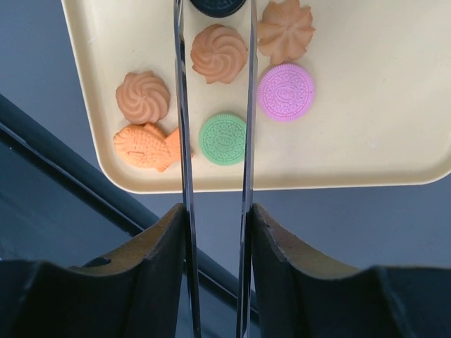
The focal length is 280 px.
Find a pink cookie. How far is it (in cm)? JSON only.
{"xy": [285, 94], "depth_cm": 21.3}
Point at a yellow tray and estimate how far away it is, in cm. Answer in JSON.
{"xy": [375, 128], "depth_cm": 22.8}
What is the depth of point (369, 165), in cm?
24.1
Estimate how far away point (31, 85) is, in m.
0.222
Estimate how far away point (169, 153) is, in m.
0.227
